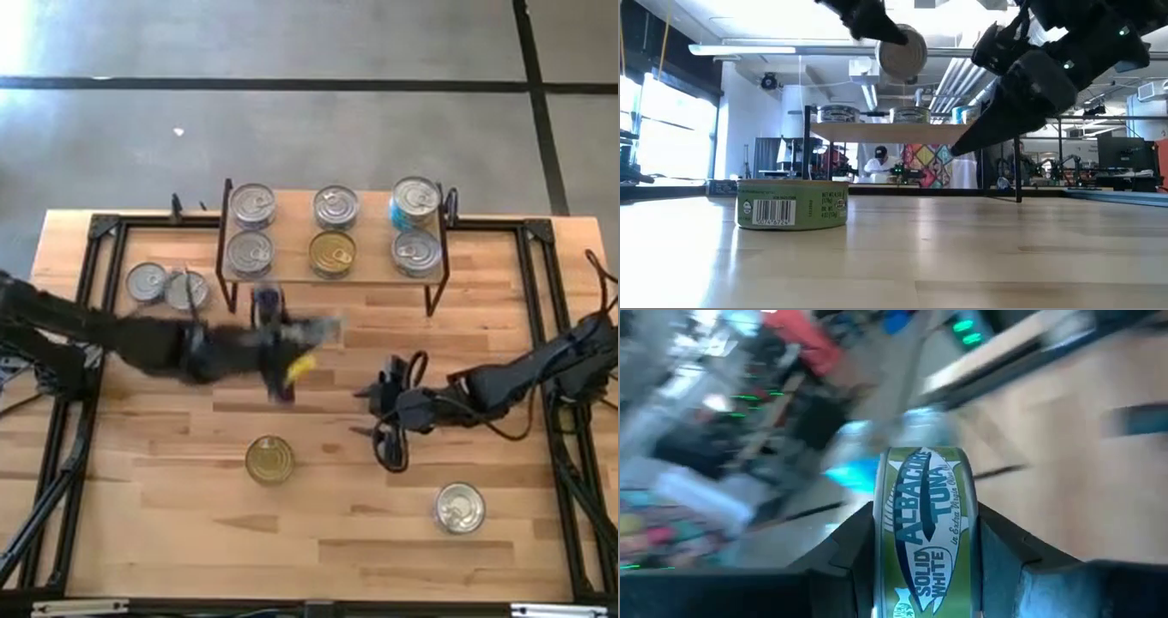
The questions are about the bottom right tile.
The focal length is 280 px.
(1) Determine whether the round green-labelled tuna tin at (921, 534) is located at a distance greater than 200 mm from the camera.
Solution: No.
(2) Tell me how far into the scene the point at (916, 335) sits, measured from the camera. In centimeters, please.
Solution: 344 cm.
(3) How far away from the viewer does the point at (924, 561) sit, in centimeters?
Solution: 8 cm.
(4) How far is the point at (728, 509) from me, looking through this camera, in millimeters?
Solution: 4122 mm.
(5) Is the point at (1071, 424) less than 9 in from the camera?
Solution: No.
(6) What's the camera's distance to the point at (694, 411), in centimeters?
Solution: 371 cm.
